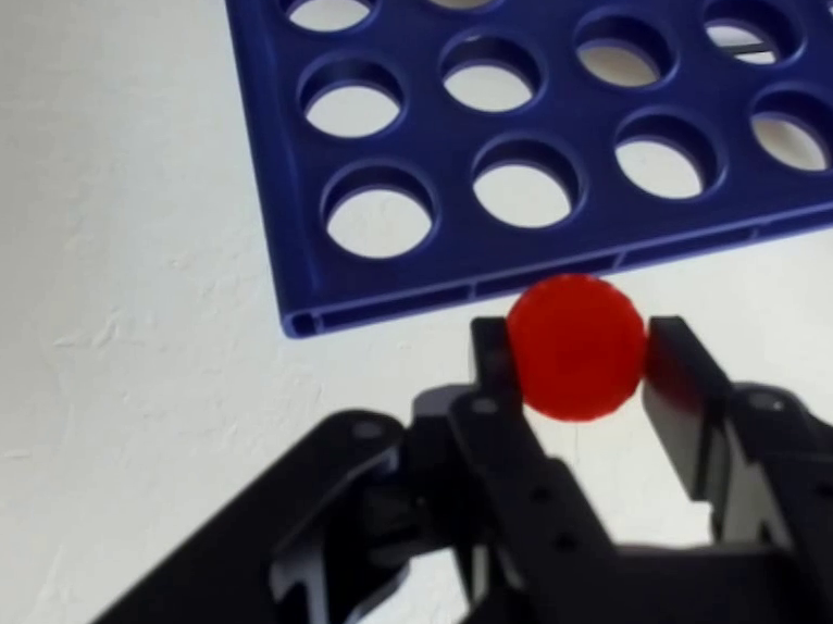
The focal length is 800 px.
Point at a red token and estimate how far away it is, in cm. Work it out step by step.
Location: (575, 341)
Edges: (563, 275), (598, 419)
Span in pixels = √((598 − 563)² + (419 − 275)²) = 148 px
Actual span ≈ 2.9 cm
Depth = focal length × actual span / span in pixels = 800 × 2.9 / 148 = 15.7 cm
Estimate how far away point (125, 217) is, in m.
0.285
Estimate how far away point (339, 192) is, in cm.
18.7
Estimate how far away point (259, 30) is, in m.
0.196
